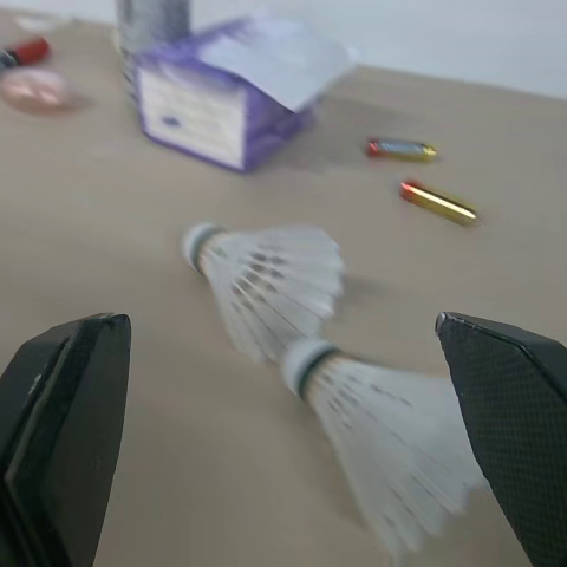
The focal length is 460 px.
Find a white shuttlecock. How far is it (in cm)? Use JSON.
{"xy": [275, 278], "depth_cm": 20.2}
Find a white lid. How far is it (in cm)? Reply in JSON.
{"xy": [306, 351], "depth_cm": 18.2}
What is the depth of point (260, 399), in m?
0.191
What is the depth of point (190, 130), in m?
0.319
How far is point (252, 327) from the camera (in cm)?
20.5
